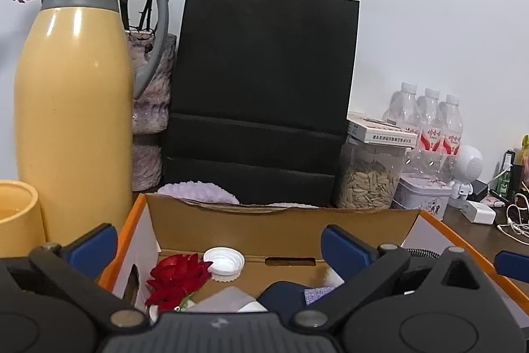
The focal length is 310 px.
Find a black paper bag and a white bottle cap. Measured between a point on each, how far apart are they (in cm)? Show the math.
Black paper bag: pixel (262, 97), depth: about 42.8 cm
White bottle cap: pixel (224, 264), depth: about 28.8 cm
Difference in the image plane: about 19.2 cm
Depth difference = 42.8 - 28.8 = 14.0 cm
Total distance = sqrt(difference in the image plane^2 + depth difference^2) = sqrt(19.2^2 + 14.0^2) = 23.8 cm
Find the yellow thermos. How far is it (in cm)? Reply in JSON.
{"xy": [73, 109], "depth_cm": 26.7}
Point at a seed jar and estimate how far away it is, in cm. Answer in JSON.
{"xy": [371, 173], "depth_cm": 44.3}
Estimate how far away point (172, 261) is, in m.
0.234
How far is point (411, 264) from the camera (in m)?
0.085
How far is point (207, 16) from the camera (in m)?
0.404
